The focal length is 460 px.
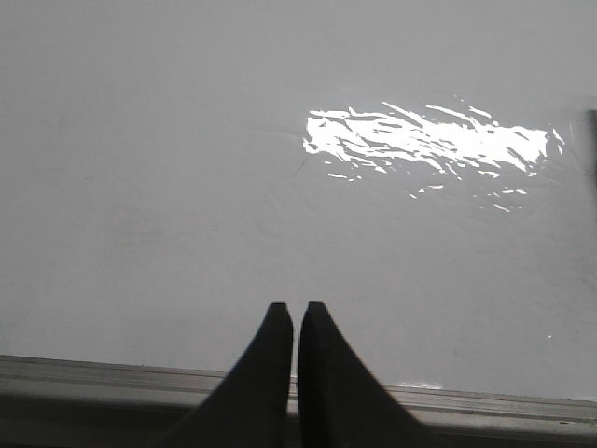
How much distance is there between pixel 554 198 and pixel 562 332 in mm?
82

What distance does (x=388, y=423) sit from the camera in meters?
0.067

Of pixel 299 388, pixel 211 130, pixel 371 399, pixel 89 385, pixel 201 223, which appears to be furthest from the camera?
pixel 211 130

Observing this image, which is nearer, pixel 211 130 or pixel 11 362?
pixel 11 362

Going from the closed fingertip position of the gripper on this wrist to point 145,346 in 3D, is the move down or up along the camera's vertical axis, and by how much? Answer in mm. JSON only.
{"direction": "down", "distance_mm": 40}

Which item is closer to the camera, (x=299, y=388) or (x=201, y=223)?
(x=299, y=388)

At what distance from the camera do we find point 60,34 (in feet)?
0.998

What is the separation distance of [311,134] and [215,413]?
23.8cm

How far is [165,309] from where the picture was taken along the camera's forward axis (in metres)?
0.248

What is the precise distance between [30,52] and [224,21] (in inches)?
4.96

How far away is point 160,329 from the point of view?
0.245 m

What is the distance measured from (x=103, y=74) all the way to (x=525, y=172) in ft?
0.906

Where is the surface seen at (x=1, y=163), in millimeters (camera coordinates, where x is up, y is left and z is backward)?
(24, 174, -271)

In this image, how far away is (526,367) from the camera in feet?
0.825

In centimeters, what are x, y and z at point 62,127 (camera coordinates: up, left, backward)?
(4.7, 14.3, -28.2)

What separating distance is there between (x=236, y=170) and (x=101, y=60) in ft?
0.383

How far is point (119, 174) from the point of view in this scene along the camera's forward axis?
0.274m

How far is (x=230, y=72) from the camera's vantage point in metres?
0.304

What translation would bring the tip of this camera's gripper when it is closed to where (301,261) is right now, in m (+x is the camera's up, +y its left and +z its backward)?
(0.001, -0.002, -0.147)

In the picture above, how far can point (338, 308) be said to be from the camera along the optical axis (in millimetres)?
256

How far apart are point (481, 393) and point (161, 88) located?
0.849 feet

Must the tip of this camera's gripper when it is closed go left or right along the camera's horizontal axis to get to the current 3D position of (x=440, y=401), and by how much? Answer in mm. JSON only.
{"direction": "right", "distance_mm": 74}

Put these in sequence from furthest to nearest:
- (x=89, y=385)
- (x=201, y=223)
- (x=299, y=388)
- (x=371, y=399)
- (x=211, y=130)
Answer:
(x=211, y=130), (x=201, y=223), (x=89, y=385), (x=299, y=388), (x=371, y=399)

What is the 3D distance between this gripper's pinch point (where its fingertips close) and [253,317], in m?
0.139

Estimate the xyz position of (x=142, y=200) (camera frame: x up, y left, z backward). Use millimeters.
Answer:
(3, 91, -269)

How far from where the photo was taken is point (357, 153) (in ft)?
0.953

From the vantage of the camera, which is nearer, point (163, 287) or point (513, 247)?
point (163, 287)
